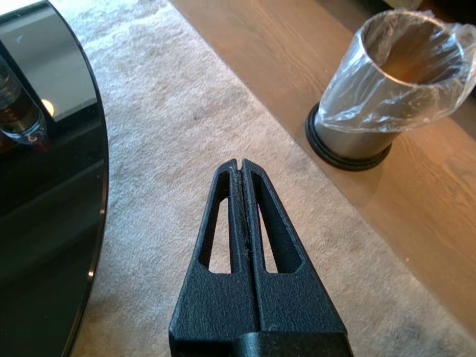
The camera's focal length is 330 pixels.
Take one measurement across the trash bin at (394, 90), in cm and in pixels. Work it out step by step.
Physical size: about 20.7 cm
Edges: (342, 60), (440, 117)
Size in pixels = sqrt((440 - 342)^2 + (117 - 60)^2) = 113 px
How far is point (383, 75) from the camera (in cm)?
58.7
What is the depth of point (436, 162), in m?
0.877
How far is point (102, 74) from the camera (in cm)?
95.3
